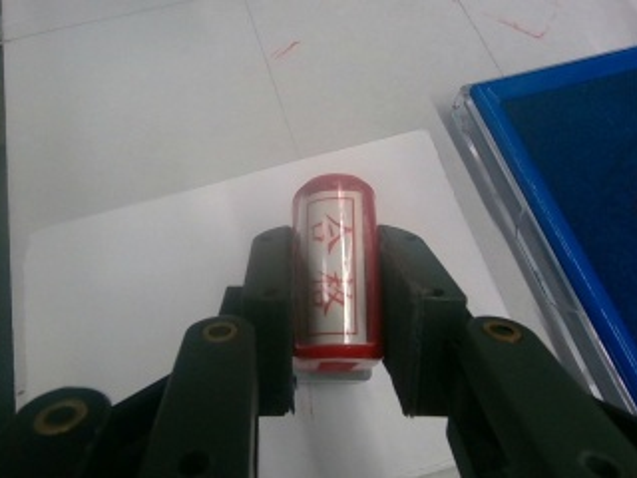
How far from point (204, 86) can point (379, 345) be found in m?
0.133

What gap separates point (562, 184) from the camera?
0.146 meters

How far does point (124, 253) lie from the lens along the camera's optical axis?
14.2 cm

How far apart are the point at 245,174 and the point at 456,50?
4.13 inches

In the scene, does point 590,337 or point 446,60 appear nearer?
point 590,337

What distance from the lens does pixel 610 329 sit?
0.127 meters

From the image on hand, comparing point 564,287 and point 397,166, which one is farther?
point 397,166

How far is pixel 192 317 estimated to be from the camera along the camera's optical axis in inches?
5.28

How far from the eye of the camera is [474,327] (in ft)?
0.239

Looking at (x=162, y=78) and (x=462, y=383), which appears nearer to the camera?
(x=462, y=383)

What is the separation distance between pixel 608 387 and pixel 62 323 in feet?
0.543

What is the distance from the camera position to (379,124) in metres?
0.170

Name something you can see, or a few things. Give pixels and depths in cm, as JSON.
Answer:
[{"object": "red stamp", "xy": [333, 273], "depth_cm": 9.3}, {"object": "white paper sheet", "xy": [144, 289], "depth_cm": 13.8}]

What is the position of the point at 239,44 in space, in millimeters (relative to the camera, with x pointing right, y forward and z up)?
(-34, 182, 83)

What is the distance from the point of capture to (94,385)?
0.126 meters

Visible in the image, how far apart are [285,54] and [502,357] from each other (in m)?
0.156

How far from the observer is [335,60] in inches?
7.13

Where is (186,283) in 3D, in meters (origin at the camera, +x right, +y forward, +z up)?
(-0.043, 0.138, -0.015)
